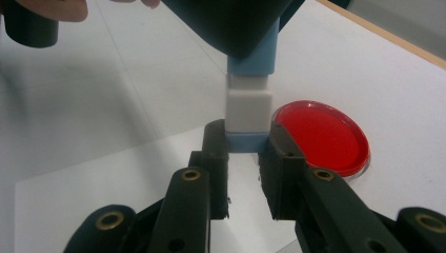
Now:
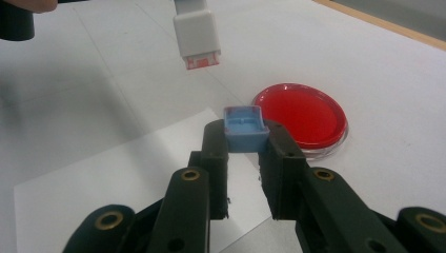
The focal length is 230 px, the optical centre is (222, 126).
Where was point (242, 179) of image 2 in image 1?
[256, 201]
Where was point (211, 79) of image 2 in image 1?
hidden
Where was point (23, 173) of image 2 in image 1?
[24, 168]
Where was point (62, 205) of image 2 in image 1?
[64, 209]
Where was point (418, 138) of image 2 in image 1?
[441, 175]
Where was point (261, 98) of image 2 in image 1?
[282, 113]
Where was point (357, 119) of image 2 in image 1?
[377, 147]
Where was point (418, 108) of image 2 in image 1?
[441, 141]
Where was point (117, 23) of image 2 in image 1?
[134, 13]
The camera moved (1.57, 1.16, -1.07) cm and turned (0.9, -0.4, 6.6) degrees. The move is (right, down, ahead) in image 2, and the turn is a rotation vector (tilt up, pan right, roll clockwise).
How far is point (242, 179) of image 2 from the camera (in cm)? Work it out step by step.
Match in image 1: (256, 201)
Lens distortion: small
Corrected for the turn = (256, 201) rotated by (-0.9, 0.4, -6.6) degrees = (266, 201)
Disparity in x = 266 - 242 = 24 px
Pixels from centre = 266 - 222 = 44 px
Depth = (focal length * move right - pixels from centre * move ahead) / disparity = (230 * 1.57 - 44 * (-1.07)) / 24 = (361.1 - (-47.08)) / 24 = 408.18 / 24 = 17.0 cm
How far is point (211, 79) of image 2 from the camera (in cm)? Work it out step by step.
Match in image 1: hidden, so can't triangulate
Estimated depth ≈ 24.2 cm
